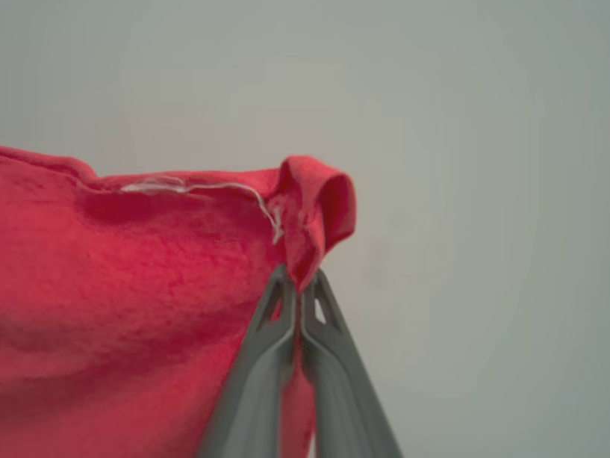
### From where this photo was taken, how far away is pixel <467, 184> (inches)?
Roughly 12.9 inches from the viewpoint.

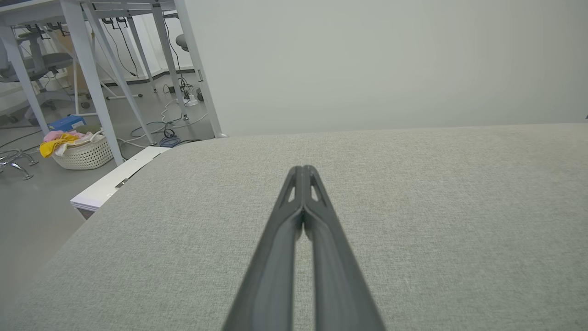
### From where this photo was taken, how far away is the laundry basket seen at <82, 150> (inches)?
Roughly 42.4 inches from the viewpoint.

